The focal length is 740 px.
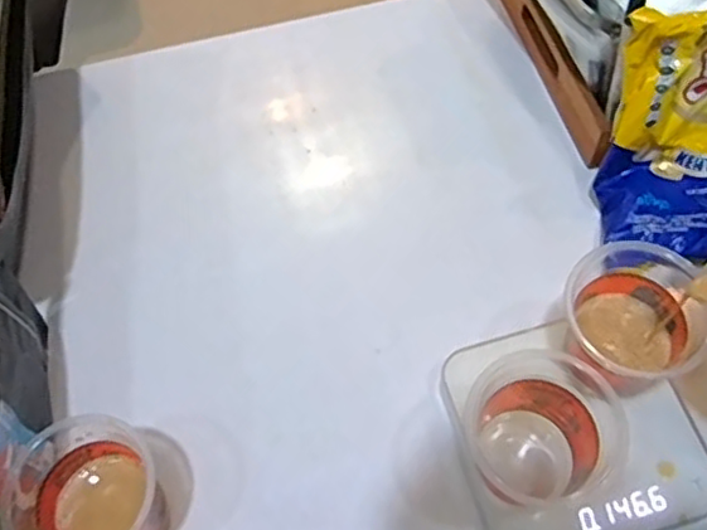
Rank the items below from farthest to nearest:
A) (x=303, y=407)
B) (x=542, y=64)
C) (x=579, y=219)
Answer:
(x=542, y=64) → (x=579, y=219) → (x=303, y=407)

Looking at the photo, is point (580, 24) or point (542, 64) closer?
point (580, 24)

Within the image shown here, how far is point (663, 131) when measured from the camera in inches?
23.27

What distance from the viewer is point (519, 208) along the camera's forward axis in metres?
0.644

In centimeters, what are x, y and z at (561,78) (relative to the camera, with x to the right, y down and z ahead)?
(19.3, -17.3, 67.6)

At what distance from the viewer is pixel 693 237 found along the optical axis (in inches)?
23.21

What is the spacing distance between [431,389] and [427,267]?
0.106 metres

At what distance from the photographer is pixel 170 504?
21.37 inches

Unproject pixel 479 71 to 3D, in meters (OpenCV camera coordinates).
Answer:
(0.126, -0.194, 0.726)

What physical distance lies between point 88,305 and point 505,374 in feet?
1.164

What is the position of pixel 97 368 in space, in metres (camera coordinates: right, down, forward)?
(-0.203, 0.082, 0.593)

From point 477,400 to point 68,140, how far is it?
0.474 meters

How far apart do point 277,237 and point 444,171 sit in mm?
163

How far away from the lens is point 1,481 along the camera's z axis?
1.488 feet

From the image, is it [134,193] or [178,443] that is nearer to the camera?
[178,443]

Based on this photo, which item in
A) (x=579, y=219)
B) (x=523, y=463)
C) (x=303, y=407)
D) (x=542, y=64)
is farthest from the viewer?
(x=542, y=64)

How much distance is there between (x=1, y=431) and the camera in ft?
1.522

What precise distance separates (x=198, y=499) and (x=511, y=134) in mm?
417

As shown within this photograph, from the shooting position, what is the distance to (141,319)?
61.3 cm

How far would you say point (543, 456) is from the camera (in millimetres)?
521

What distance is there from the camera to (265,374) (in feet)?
1.934

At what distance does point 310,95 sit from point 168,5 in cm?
147.2

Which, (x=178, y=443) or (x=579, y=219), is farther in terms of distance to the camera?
(x=579, y=219)
